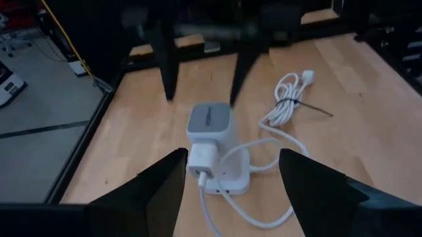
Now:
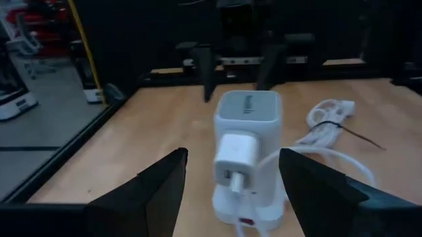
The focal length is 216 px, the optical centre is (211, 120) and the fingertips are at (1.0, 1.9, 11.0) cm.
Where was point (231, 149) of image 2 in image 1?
[197, 155]
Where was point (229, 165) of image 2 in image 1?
[197, 168]
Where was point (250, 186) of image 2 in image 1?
[215, 178]
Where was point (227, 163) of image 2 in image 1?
[195, 167]
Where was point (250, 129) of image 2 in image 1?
[210, 137]
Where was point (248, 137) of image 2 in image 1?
[209, 144]
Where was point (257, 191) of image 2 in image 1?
[226, 171]
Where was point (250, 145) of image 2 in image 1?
[210, 150]
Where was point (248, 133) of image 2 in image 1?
[209, 141]
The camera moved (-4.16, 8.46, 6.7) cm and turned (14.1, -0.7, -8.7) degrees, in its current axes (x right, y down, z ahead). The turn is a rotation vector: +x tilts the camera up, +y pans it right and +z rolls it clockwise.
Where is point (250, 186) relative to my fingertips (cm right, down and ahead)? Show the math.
Same point in image 1: (215, 178)
Lens distortion: small
With the camera's turn undone = (215, 178) rotated by (-14.1, 0.7, 8.7) degrees = (204, 240)
Shift in y = 240 - 186 = 54 px
Pixels from centre = 240 - 120 = 120 px
Depth = (focal length * move down - pixels from centre * move ahead) / shift = (216 * 8.46 - 120 * 6.7) / 54 = (1827.36 - 804) / 54 = 1023.36 / 54 = 19.0 cm
Right of the camera = (x - centre x) * depth / focal length = (250 - 211) * 19.0 / 216 = 3.4 cm
Down from the camera = (y - centre y) * depth / focal length = (186 - 120) * 19.0 / 216 = 5.8 cm
Offset = (right, down, depth) - fingertips = (3.4, 5.8, 19.0) - (1.0, 1.9, 11.0) = (2.4, 3.9, 8.0) cm
Between the fingers? no
